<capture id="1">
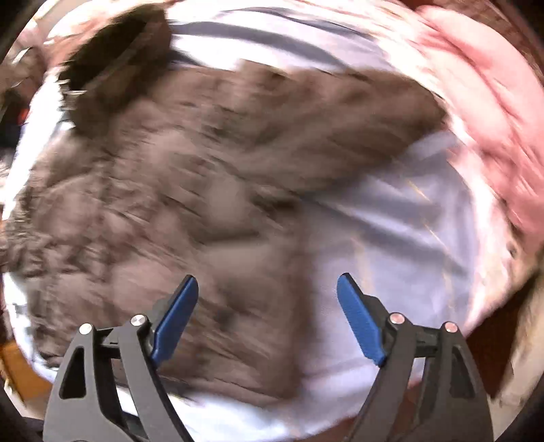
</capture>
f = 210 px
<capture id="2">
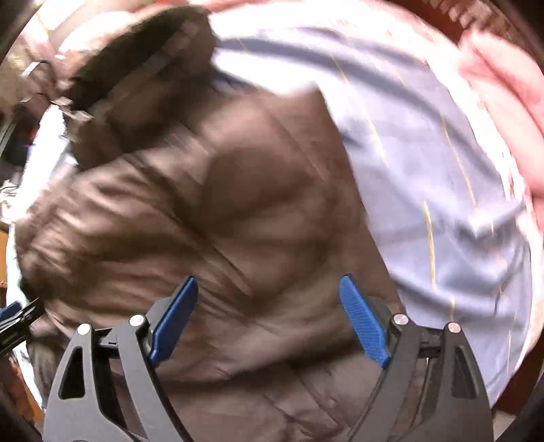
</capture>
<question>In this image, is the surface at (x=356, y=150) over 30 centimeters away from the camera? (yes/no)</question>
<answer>no</answer>
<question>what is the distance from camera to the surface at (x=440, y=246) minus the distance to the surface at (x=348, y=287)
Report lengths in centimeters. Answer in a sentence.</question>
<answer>The depth of the surface at (x=440, y=246) exceeds that of the surface at (x=348, y=287) by 5.8 centimeters.</answer>
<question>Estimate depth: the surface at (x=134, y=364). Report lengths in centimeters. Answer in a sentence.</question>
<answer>By my estimate, the surface at (x=134, y=364) is 4.4 centimeters from the camera.</answer>
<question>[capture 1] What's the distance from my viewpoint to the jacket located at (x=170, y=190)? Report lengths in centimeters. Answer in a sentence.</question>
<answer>The jacket located at (x=170, y=190) is at a depth of 22.8 centimeters.</answer>
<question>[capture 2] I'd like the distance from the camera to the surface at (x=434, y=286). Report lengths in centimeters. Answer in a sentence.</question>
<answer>The camera depth at the surface at (x=434, y=286) is 14.8 centimeters.</answer>
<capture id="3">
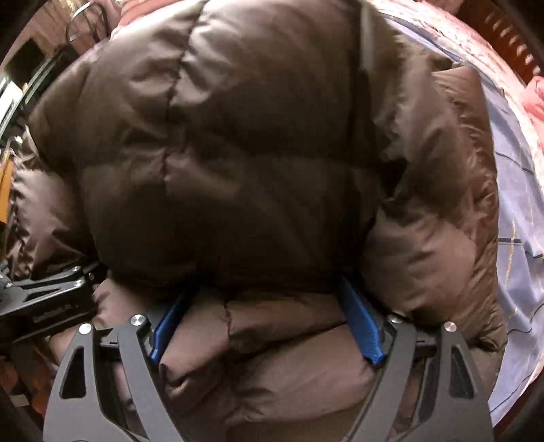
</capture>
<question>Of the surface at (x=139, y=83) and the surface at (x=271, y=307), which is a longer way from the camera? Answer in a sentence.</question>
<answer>Between the surface at (x=139, y=83) and the surface at (x=271, y=307), the object deeper in the scene is the surface at (x=271, y=307).</answer>
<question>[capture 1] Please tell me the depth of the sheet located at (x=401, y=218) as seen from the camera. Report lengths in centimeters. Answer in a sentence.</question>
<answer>By my estimate, the sheet located at (x=401, y=218) is 23.1 centimeters from the camera.</answer>
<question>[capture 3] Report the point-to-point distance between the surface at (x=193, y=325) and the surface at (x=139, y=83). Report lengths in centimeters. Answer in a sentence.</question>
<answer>The 3D distance between the surface at (x=193, y=325) and the surface at (x=139, y=83) comes to 9.7 centimeters.</answer>
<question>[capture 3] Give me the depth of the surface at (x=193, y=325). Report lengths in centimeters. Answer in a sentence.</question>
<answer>The surface at (x=193, y=325) lies at roughly 7.4 centimeters from the camera.</answer>
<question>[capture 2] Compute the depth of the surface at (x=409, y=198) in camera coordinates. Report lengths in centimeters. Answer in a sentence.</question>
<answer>The surface at (x=409, y=198) sits 17.7 centimeters from the camera.</answer>
